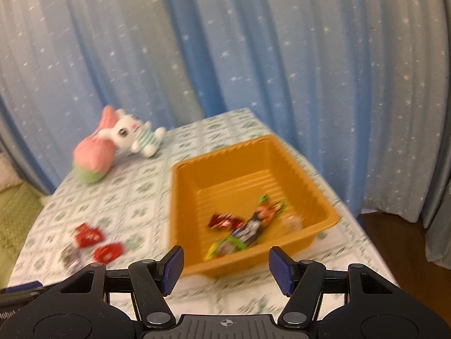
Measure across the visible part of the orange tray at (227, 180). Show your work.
Real size ≈ 20.7 cm
Opposite edges: (170, 229), (313, 182)
Apparent size = √((313 - 170)² + (229 - 182)²) = 151 px
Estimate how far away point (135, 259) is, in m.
0.367
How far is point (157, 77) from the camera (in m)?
0.814
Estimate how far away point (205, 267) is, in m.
0.248
